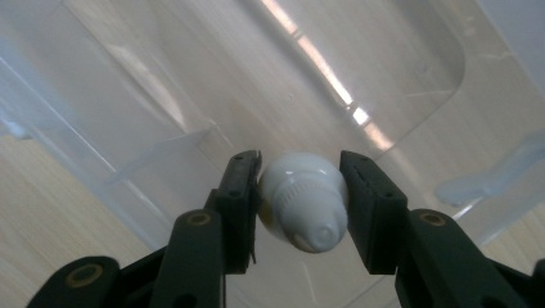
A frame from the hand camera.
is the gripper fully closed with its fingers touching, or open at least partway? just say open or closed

open

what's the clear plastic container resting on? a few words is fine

a light wood-look surface

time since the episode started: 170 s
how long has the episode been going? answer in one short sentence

it's been going for 170 s.

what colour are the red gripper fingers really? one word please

black

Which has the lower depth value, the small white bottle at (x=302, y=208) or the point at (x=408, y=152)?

small white bottle at (x=302, y=208)

